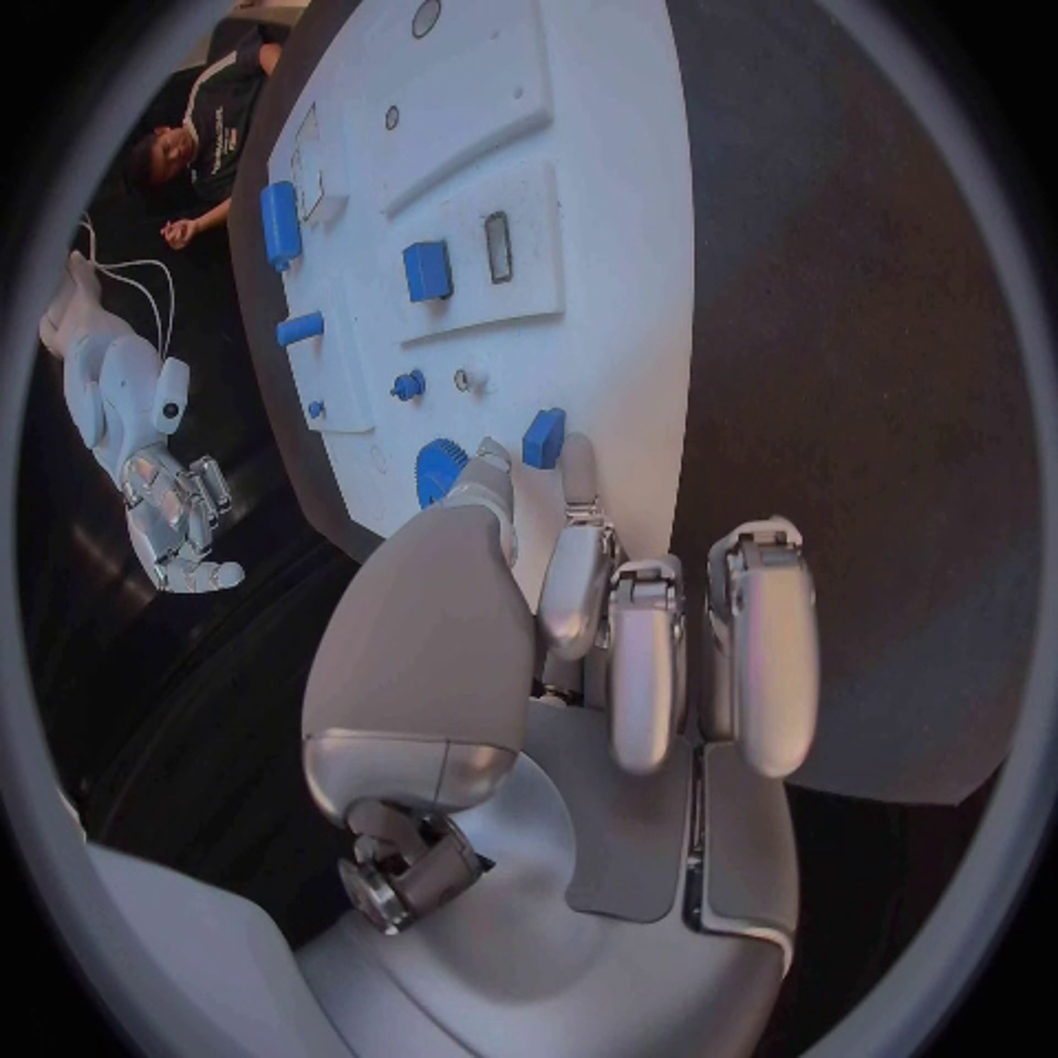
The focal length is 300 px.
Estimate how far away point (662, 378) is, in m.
0.11
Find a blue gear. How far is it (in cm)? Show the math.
Pixel: (439, 463)
Edges: (418, 498), (452, 441)
Apparent size = sqrt((452 - 418)^2 + (498 - 441)^2) = 66 px
Actual size: about 4.3 cm
Distance from the camera = focal length * actual size / apparent size = 300 * 4.3 / 66 = 19.5 cm
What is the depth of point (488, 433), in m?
0.17
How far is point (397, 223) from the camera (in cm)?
13.0
